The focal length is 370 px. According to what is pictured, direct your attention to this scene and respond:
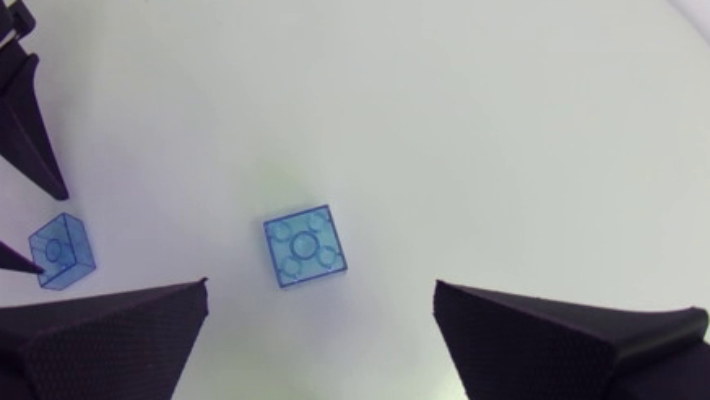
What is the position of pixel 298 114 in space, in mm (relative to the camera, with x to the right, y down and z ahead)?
(-31, -48, 201)

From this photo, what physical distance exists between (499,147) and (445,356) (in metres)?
0.120

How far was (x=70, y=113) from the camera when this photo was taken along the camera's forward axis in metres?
0.192

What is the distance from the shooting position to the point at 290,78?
20.8 cm

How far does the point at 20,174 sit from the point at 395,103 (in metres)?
0.257

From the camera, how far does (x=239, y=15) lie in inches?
8.74

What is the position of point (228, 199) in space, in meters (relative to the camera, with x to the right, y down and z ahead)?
(-0.065, 0.000, 0.184)

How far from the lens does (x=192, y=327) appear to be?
0.322 feet

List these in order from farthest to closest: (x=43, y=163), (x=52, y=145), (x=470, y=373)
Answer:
(x=52, y=145), (x=43, y=163), (x=470, y=373)

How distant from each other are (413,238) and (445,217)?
0.069 feet

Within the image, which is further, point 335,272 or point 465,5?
point 465,5

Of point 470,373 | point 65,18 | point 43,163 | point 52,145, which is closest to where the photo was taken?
point 470,373

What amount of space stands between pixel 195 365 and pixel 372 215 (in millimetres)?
117

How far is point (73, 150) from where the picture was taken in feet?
0.606

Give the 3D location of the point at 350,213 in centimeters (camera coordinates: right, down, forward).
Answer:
(-0.2, 0.7, 18.6)

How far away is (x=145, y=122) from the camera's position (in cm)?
19.4

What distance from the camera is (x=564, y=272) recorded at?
7.29 inches

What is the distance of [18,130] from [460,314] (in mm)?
196

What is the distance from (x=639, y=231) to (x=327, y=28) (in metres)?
0.251

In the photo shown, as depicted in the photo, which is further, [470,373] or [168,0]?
[168,0]

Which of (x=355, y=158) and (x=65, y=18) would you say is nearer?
(x=355, y=158)

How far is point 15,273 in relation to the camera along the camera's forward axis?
6.18 inches

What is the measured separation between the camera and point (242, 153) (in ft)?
0.629
